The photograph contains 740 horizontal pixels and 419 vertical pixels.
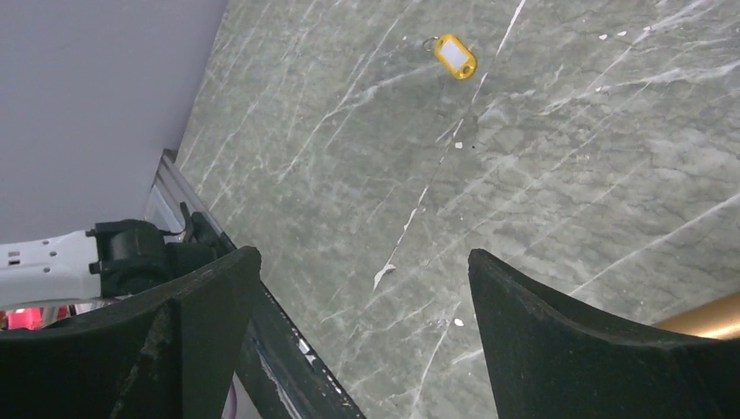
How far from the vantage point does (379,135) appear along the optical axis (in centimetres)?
37.1

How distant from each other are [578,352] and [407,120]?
30.2cm

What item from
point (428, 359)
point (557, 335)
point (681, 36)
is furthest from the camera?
point (428, 359)

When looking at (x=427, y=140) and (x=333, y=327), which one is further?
(x=333, y=327)

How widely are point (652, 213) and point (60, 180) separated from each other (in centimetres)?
79.7

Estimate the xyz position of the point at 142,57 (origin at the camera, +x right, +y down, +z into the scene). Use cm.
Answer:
(-38.1, -24.5, 60.9)

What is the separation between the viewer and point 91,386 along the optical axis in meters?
0.06

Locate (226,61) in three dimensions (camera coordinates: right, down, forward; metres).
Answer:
(-0.236, -0.230, 0.592)

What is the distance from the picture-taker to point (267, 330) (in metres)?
0.45

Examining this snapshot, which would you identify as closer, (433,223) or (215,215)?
(433,223)

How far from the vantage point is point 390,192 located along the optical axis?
0.35 meters

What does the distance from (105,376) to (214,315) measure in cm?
4.2

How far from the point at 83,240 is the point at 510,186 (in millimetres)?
443

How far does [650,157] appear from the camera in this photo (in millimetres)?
228

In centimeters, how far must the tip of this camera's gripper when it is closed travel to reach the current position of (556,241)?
16.8

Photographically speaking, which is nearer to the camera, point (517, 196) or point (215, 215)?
point (517, 196)

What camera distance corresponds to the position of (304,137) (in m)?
0.44

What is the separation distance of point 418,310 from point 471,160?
0.13m

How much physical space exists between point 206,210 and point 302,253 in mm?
243

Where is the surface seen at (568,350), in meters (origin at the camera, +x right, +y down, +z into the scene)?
(0.036, 0.027, 0.071)

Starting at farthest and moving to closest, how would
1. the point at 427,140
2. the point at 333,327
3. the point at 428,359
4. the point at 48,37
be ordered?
the point at 48,37, the point at 333,327, the point at 427,140, the point at 428,359

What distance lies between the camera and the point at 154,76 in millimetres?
635

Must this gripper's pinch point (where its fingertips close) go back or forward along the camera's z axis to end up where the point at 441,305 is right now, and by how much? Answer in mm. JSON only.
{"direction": "forward", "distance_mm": 160}

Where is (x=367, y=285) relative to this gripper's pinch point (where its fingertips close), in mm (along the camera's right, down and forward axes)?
(-3, 55, 212)

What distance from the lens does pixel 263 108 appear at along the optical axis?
50.8 cm

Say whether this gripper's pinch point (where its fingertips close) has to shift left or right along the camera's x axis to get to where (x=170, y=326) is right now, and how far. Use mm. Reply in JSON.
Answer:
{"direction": "left", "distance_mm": 41}

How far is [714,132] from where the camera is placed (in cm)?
21.0
